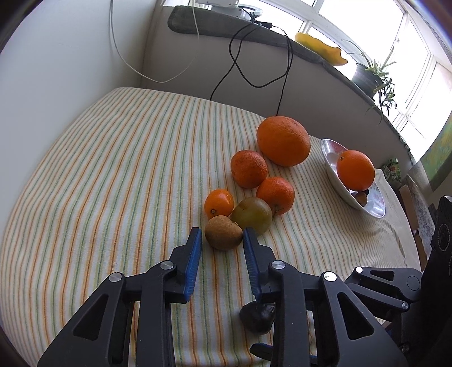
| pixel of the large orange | (x=283, y=141) |
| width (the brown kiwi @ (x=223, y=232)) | 0.026 m |
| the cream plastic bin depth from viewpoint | no cream plastic bin visible |
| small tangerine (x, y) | (x=219, y=202) |
